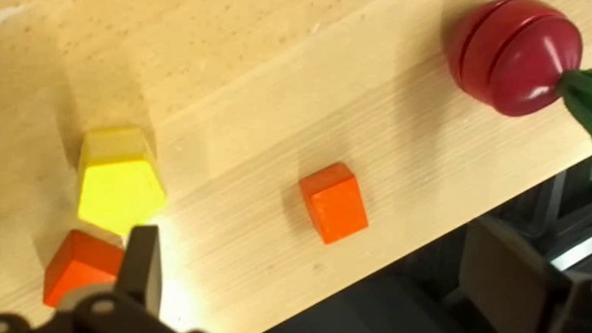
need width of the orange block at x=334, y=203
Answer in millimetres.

~31 mm

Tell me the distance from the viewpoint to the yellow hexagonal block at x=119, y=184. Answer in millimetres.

~258 mm

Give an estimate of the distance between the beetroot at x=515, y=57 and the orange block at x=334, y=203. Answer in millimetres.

~113 mm

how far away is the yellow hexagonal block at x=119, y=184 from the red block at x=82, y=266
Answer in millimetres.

~57 mm

